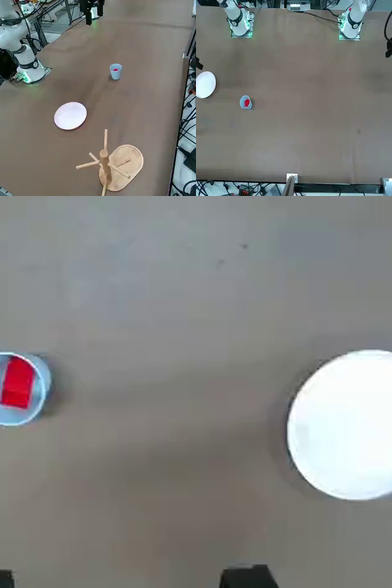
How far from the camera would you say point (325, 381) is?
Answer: 58.6 cm.
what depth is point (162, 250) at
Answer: 55.2 cm.
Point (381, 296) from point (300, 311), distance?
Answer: 9.4 cm.
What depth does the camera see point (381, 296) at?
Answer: 58.3 cm.
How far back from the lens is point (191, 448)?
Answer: 59.7 cm.
